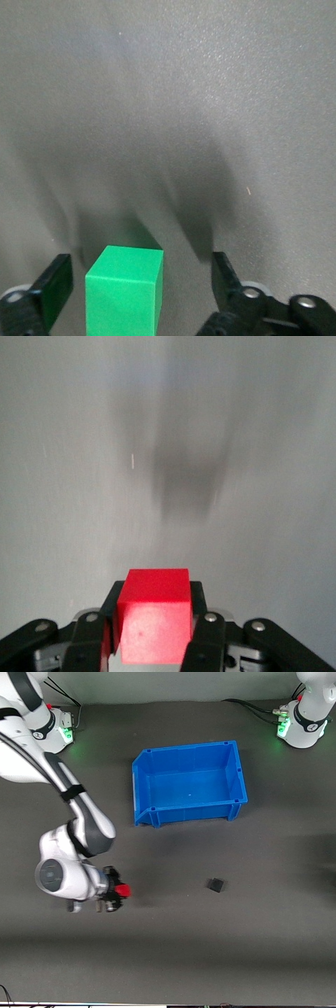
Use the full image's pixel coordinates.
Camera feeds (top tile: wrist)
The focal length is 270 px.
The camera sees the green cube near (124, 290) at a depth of 12.7 cm.
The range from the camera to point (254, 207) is 14.6 cm.
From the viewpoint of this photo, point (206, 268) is 15.4 cm away.
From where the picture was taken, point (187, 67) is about 13.9 cm away.
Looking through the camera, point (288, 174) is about 14.2 cm away.
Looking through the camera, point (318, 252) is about 14.7 cm away.
